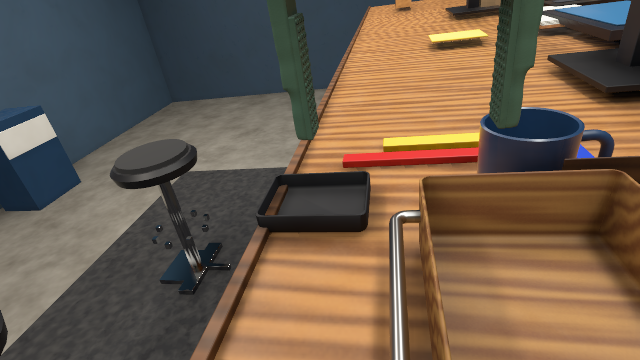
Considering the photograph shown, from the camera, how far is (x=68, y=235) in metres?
2.451

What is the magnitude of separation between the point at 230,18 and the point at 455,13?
365.1 centimetres

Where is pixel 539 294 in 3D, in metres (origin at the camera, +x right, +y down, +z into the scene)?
(0.175, 0.091, 0.284)

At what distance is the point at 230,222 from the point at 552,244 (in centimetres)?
211.8

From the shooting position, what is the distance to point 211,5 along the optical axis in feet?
14.870

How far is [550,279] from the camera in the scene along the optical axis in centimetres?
29.5

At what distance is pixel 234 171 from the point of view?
292.6 centimetres

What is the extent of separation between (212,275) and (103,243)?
37.45 inches

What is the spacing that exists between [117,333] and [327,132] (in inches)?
61.03

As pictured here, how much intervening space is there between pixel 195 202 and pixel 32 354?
122.2cm

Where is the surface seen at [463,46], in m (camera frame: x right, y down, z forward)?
(0.469, -0.436, 1.162)

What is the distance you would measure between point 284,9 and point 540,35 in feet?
4.169

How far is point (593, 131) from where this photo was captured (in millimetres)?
347

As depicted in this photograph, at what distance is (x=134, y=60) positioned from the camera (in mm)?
4558

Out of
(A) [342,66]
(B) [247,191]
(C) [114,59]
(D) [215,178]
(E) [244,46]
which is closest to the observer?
(A) [342,66]

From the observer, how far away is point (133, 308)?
1742 mm

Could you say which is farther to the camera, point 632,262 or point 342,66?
point 342,66

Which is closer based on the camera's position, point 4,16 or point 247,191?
point 247,191

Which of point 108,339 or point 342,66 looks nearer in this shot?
point 342,66

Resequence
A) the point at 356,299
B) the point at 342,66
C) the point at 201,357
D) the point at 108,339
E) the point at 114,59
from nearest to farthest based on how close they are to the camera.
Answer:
the point at 201,357, the point at 356,299, the point at 342,66, the point at 108,339, the point at 114,59

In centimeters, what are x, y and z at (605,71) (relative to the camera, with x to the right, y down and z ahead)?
(53.3, -20.3, 66.4)

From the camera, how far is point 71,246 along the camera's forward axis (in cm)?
232.8

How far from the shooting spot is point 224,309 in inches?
12.42
